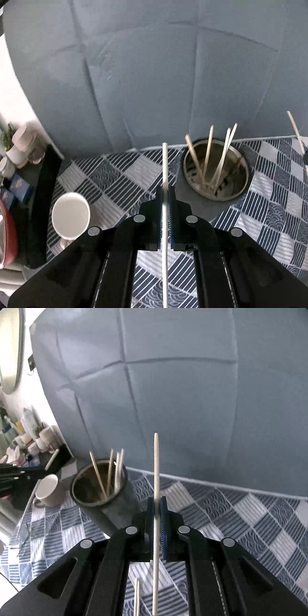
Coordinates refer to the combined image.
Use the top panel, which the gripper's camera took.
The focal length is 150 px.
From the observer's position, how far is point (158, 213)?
0.266 feet

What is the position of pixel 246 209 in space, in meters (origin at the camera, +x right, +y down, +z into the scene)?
(0.226, 0.137, 0.289)

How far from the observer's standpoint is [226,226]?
27.1 cm

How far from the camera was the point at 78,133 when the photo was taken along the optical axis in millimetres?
339

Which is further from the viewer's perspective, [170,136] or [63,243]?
[170,136]

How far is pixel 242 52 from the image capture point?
194 millimetres

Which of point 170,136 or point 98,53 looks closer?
point 98,53

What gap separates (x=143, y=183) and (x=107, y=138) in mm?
146

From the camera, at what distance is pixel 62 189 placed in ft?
1.131

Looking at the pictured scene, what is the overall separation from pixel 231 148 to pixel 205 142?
43 mm

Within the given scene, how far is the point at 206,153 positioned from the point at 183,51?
182mm

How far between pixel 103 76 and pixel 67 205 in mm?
271

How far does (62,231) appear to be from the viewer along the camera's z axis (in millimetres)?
221

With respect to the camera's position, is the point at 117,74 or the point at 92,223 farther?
the point at 92,223

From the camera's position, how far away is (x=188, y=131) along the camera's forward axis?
371 millimetres

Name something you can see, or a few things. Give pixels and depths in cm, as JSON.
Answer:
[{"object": "white mug", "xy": [70, 216], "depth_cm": 25.7}, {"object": "blue-and-white checked cloth", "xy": [282, 213], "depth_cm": 25.9}]

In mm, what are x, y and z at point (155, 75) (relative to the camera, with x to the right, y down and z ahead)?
(1, -145, 244)

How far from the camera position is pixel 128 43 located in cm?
19.1
